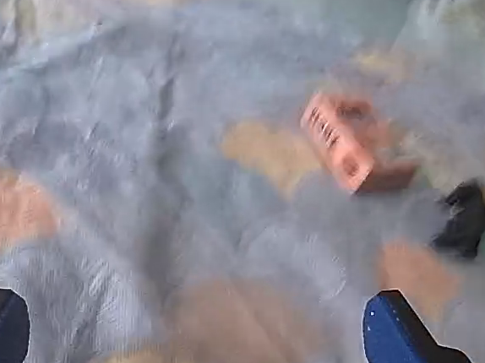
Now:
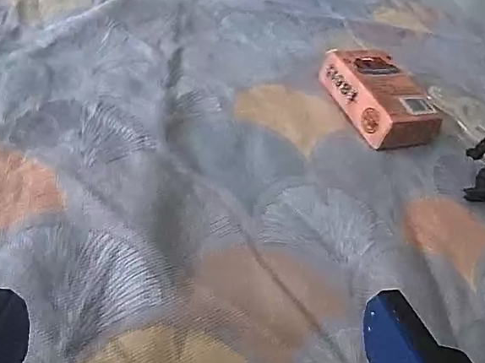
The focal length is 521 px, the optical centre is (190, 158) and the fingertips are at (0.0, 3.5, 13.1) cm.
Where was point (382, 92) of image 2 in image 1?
[362, 138]
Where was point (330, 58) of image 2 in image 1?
[315, 101]
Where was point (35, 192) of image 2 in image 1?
[30, 213]
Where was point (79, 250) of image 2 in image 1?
[73, 274]
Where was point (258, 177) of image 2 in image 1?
[243, 213]
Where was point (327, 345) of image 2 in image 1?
out of view
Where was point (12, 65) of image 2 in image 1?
[9, 81]
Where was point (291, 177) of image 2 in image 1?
[273, 215]
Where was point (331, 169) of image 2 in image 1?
[311, 210]
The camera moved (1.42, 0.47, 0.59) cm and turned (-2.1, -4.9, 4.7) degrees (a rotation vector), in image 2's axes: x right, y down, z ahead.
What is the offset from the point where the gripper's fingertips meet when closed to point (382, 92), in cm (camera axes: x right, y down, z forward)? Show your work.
Same point in image 1: (362, 138)
Lens distortion: too large to triangulate
Depth ≈ 23.8 cm
Right of the camera ≈ 9.3 cm
Down from the camera ≈ -3.2 cm
From the fingertips = (right, down, depth) - fingertips = (9.3, -3.2, 23.8) - (0.0, 3.5, 13.1) = (9.3, -6.7, 10.7) cm
Is that point where the fingertips would close? no
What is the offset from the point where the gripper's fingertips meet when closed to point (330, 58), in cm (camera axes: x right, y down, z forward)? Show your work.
Same point in image 1: (315, 101)
Lens distortion: too large to triangulate
Depth ≈ 25.8 cm
Right of the camera ≈ 7.2 cm
Down from the camera ≈ -5.1 cm
From the fingertips = (right, down, depth) - fingertips = (7.2, -5.1, 25.8) - (0.0, 3.5, 13.1) = (7.2, -8.6, 12.7) cm
Is that point where the fingertips would close? no
